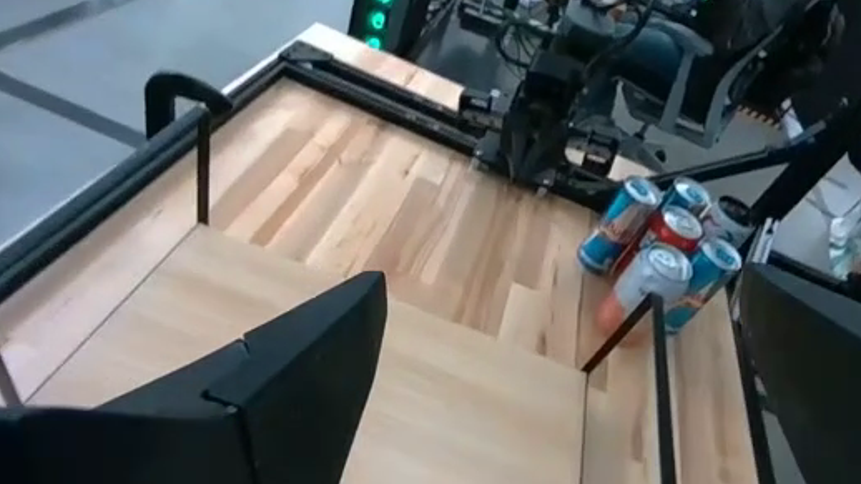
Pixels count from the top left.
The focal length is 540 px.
Input: Give the lateral move that would center the gripper on the plank near (x=452, y=398). Tell me briefly.
Output: Best guess: 5.8 cm to the left.
Input: Tool tip moves 50 cm along its heading. Still short of the plank near (x=452, y=398) afterwards? Yes or no?
Output: no
Input: Up or down in my own frame, to aim at the plank near (x=452, y=398)? Tell me briefly.
Output: The answer is down.
